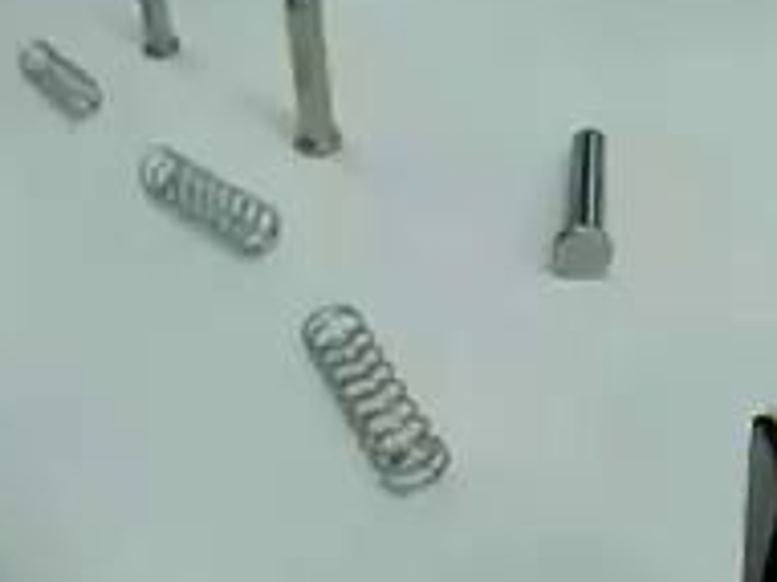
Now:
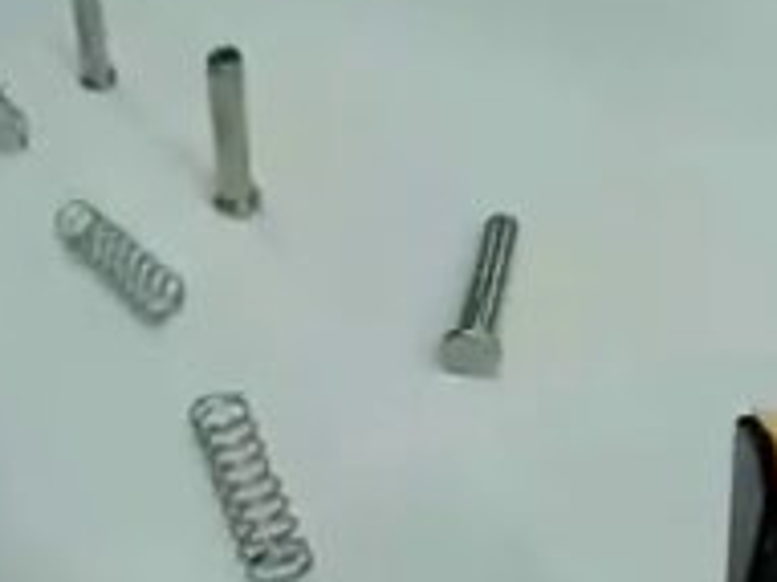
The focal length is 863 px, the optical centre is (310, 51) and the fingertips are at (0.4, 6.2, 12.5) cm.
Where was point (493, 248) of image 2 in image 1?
[584, 159]
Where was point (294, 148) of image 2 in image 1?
[370, 91]
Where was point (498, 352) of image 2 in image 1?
[608, 250]
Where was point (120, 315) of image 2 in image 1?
[214, 252]
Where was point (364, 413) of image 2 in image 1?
[480, 316]
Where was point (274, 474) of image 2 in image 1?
[398, 379]
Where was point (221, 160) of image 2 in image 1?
[302, 101]
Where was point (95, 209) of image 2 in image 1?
[179, 155]
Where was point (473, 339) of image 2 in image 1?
[585, 237]
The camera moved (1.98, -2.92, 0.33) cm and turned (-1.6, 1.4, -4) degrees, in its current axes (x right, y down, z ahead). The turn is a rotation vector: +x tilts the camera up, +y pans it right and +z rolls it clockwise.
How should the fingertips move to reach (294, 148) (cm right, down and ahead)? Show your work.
Match in image 1: (370, 91)
Lens distortion: small
With the camera's turn undone = (370, 91) rotated by (1.6, -1.4, 4) degrees = (347, 70)
Parallax in y = 70 − 148 = -78 px
Pixels from centre = 70 − 51 = 19 px
Depth = (focal length × move down − pixels from centre × move ahead) / parallax = (863 × (-2.92) − 19 × 0.33) / (-78) = (-2519.96 − 6.27) / (-78) = -2526.23 / (-78) = 32.4 cm
Right of the camera = (x − centre x) × depth / focal length = (294 − 310) × 32.4 / 863 = -0.6 cm
Down from the camera = (y − centre y) × depth / focal length = (148 − 51) × 32.4 / 863 = 3.6 cm
From the fingertips = (right, down, depth) − fingertips = (-0.6, 3.6, 32.4) − (0.4, 6.2, 12.5) = (-1.0, -2.6, 19.9) cm
Would closing now pinch that exact spot? no
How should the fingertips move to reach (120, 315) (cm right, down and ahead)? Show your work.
Match in image 1: (214, 252)
Lens distortion: too large to triangulate
Depth ≈ 24.7 cm
Right of the camera ≈ -5.8 cm
Down from the camera ≈ 8.0 cm
From the fingertips = (right, down, depth) − fingertips = (-5.8, 8.0, 24.7) − (0.4, 6.2, 12.5) = (-6.2, 1.8, 12.2) cm
Would closing now pinch that exact spot? no
